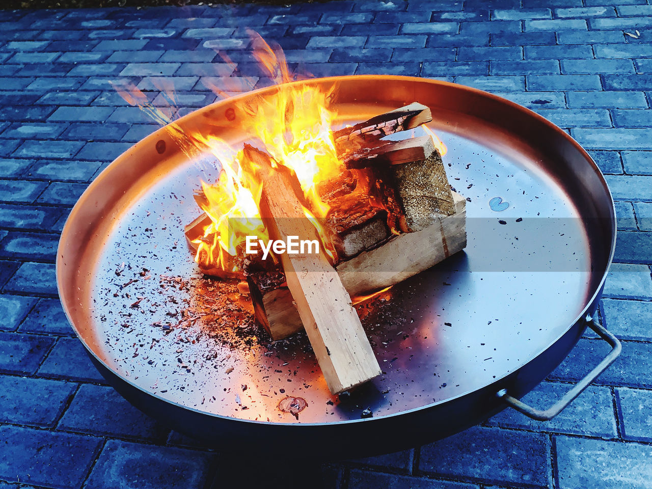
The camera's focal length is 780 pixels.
Q: If you measured straight from the fire pit handle seen at x=573, y=390 to the blue-grey brick seen at x=568, y=418 with a ruler, what would you get?
A: Straight-line distance, the fire pit handle seen at x=573, y=390 to the blue-grey brick seen at x=568, y=418: 9.7 in.
Q: Tell me how long the blue-grey brick seen at x=568, y=418 is, end to end.
A: Physically, the blue-grey brick seen at x=568, y=418 is about 7.2 in in length.
